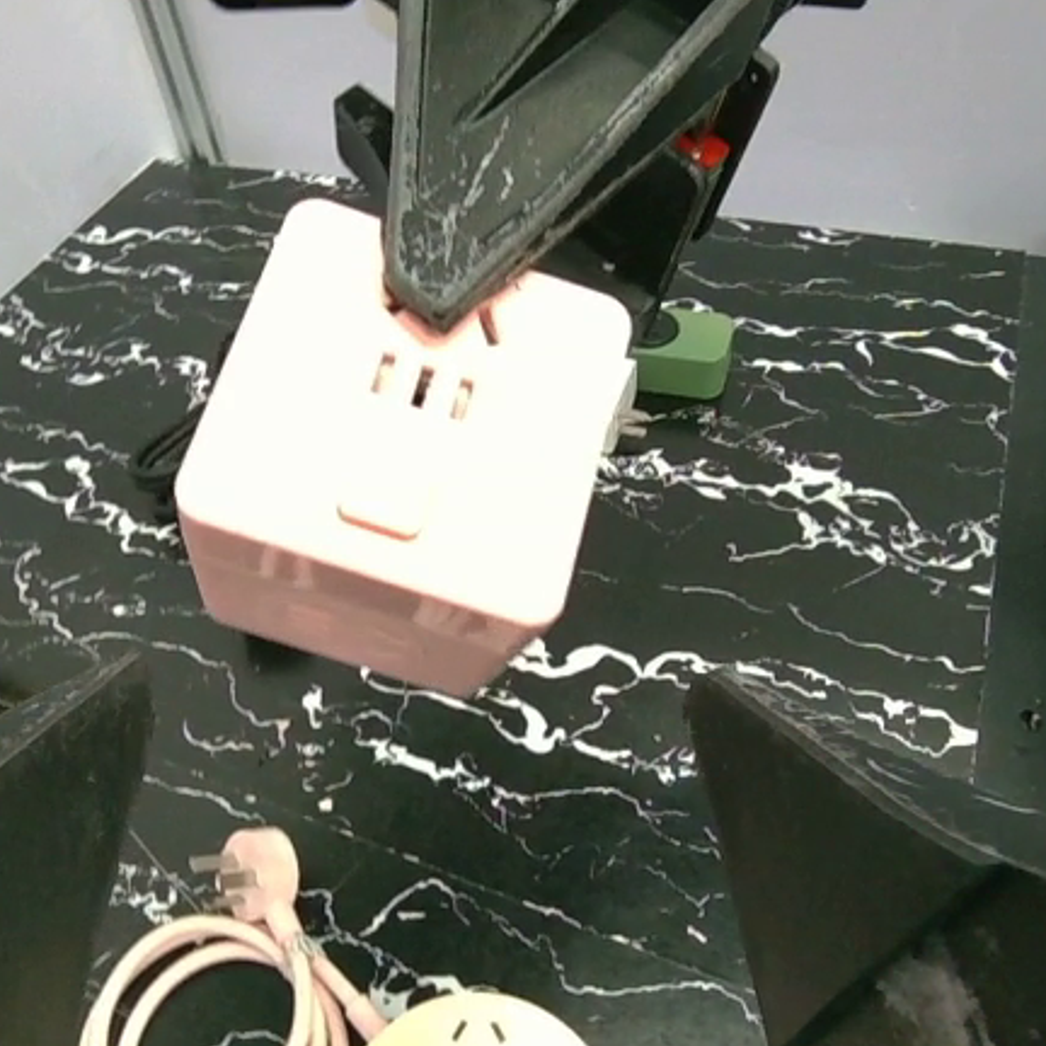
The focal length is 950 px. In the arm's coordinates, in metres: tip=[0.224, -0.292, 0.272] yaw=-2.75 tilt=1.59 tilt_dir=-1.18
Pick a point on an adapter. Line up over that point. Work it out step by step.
Adapter: pixel (388, 478)
Spot straight below the gripper: (419, 695)
Offset right in the image ≈ 0.000 m
Offset up in the image ≈ 0.015 m
Image right, in the arm's axes = (cos(yaw), sin(yaw)) = (cos(-2.75), sin(-2.75)) = (-0.924, -0.382)
Image up, in the arm's axes = (-sin(yaw), cos(yaw)) = (0.382, -0.924)
Move = offset right · image right + offset up · image up = 0.000 · (-0.924, -0.382) + 0.015 · (0.382, -0.924) = (0.006, -0.014) m
New position = tip + move = (0.224, -0.292) + (0.006, -0.014) = (0.230, -0.306) m
Length of the move = √(0.006² + (-0.014)²) = 0.015 m
Already lined up (within 0.02 m)? 0.015 < 0.02, so yes
